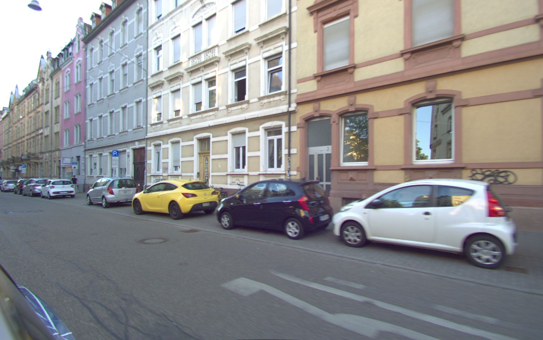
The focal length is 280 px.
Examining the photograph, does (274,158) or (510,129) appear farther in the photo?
(274,158)

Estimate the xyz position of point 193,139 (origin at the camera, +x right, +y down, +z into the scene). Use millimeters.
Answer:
(-4506, -1726, 17241)

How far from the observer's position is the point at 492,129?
26.2 feet

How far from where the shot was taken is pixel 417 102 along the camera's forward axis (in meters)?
9.42

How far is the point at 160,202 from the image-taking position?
35.9ft

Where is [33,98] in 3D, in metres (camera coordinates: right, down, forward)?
(-39.06, -11.47, 47.10)

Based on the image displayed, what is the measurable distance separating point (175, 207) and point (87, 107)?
84.8 ft

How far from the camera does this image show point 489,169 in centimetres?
799

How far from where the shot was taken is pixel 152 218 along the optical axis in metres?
11.2

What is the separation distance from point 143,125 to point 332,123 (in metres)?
16.0

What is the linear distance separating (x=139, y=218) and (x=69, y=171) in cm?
2886

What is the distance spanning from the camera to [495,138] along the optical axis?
312 inches

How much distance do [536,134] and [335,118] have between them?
5.81m

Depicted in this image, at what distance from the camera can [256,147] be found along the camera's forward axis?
13.8 m

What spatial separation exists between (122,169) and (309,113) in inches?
773

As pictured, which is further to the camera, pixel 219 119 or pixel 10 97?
pixel 10 97

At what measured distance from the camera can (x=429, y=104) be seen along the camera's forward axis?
10054 millimetres

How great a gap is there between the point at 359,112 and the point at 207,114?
9.01m

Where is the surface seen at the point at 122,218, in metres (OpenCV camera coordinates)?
(-5.80, 1.92, 11.29)

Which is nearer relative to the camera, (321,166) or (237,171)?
(321,166)

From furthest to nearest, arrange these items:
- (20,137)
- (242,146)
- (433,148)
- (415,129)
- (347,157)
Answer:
(20,137), (242,146), (433,148), (347,157), (415,129)

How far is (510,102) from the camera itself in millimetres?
7728

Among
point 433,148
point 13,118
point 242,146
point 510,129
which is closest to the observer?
point 510,129
